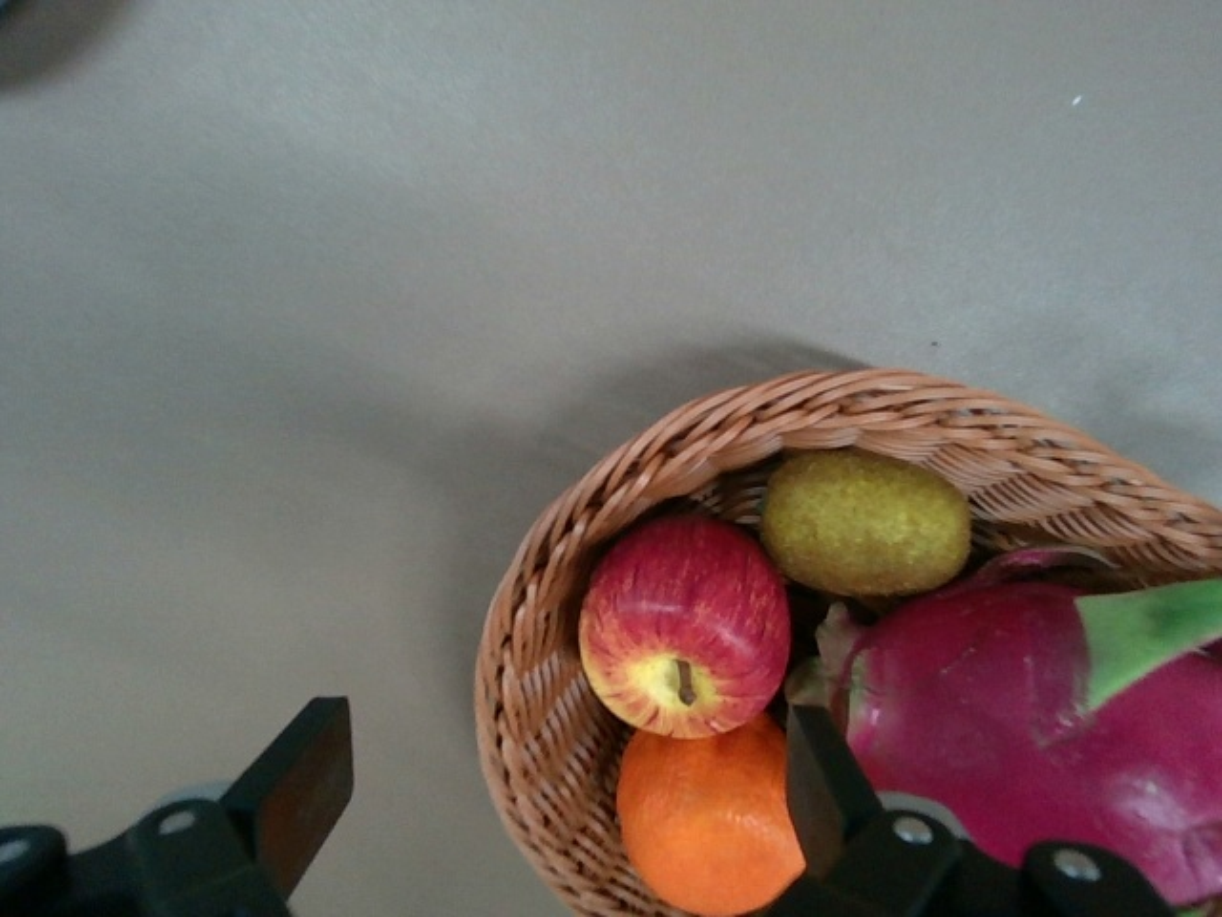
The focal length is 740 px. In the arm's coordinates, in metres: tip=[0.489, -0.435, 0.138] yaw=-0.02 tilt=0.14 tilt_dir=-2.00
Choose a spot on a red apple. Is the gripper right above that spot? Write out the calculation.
Red apple: pixel (684, 610)
Where the gripper would land: (595, 619)
Error right in the picture ≈ 0.027 m
Error up in the picture ≈ 0.008 m
Picture right, in the arm's axes = (cos(yaw), sin(yaw)) = (cos(-0.02), sin(-0.02)) = (1.000, -0.020)
Picture up, in the arm's axes = (-sin(yaw), cos(yaw)) = (0.020, 1.000)
Move = error right × picture right + error up × picture up = 0.027 × (1.000, -0.020) + 0.008 × (0.020, 1.000) = (0.027, 0.007) m
Target = tip + move = (0.489, -0.435) + (0.027, 0.007) = (0.516, -0.428) m
Distance to move = √(0.027² + 0.007²) = 0.028 m
Lined up (within 0.02 m)? 0.028 ≥ 0.02, so no
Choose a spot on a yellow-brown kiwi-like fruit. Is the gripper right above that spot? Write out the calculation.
Yellow-brown kiwi-like fruit: pixel (854, 524)
Where the gripper would land: (595, 619)
Error right in the picture ≈ 0.080 m
Error up in the picture ≈ 0.029 m
Picture right, in the arm's axes = (cos(yaw), sin(yaw)) = (cos(-0.02), sin(-0.02)) = (1.000, -0.020)
Picture up, in the arm's axes = (-sin(yaw), cos(yaw)) = (0.020, 1.000)
Move = error right × picture right + error up × picture up = 0.080 × (1.000, -0.020) + 0.029 × (0.020, 1.000) = (0.081, 0.027) m
Target = tip + move = (0.489, -0.435) + (0.081, 0.027) = (0.570, -0.408) m
Distance to move = √(0.081² + 0.027²) = 0.085 m
Lined up (within 0.02 m)? 0.085 ≥ 0.02, so no
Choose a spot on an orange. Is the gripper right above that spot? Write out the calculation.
Orange: pixel (711, 841)
Where the gripper would land: (595, 619)
Error right in the picture ≈ 0.037 m
Error up in the picture ≈ -0.077 m
Picture right, in the arm's axes = (cos(yaw), sin(yaw)) = (cos(-0.02), sin(-0.02)) = (1.000, -0.020)
Picture up, in the arm's axes = (-sin(yaw), cos(yaw)) = (0.020, 1.000)
Move = error right × picture right + error up × picture up = 0.037 × (1.000, -0.020) + (-0.077) × (0.020, 1.000) = (0.035, -0.078) m
Target = tip + move = (0.489, -0.435) + (0.035, -0.078) = (0.524, -0.513) m
Distance to move = √(0.035² + (-0.078)²) = 0.085 m
Lined up (within 0.02 m)? 0.085 ≥ 0.02, so no
